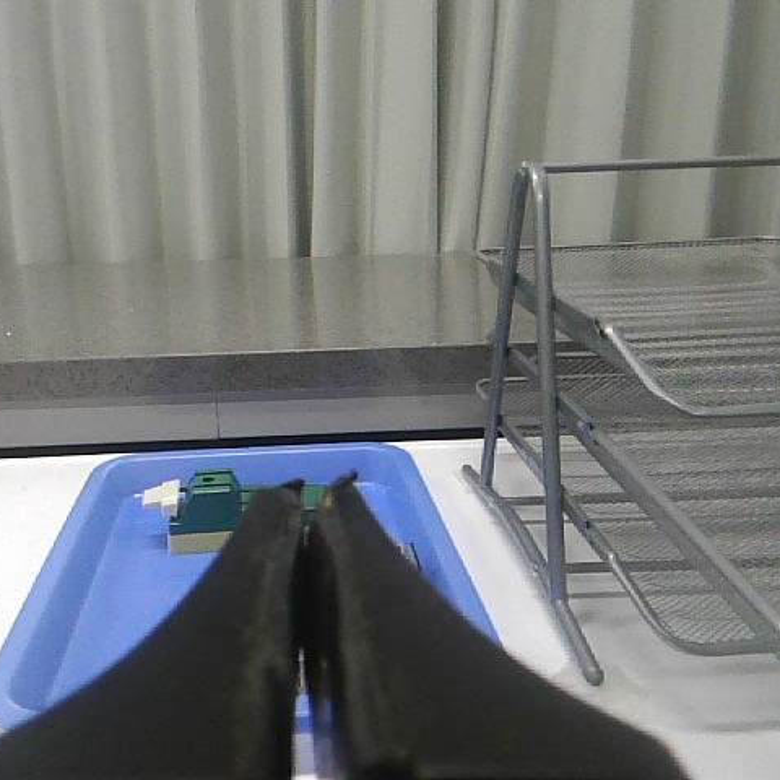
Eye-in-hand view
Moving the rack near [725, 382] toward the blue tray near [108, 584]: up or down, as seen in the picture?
Down
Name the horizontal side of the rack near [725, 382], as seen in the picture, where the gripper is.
Left
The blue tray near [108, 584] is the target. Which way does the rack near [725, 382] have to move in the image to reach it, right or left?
Left
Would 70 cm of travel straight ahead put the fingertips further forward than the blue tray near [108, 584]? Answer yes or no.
Yes
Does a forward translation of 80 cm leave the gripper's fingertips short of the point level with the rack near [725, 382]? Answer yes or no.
No
